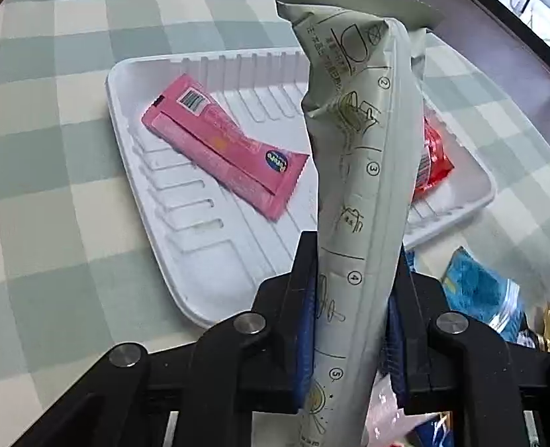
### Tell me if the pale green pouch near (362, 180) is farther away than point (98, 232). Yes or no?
No.

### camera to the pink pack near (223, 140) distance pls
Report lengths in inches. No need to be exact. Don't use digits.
Eleven inches.

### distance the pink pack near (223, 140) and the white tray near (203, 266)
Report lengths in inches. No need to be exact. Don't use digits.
Four inches.

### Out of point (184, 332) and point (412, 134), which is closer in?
Point (412, 134).

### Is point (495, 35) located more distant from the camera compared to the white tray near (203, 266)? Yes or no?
Yes.

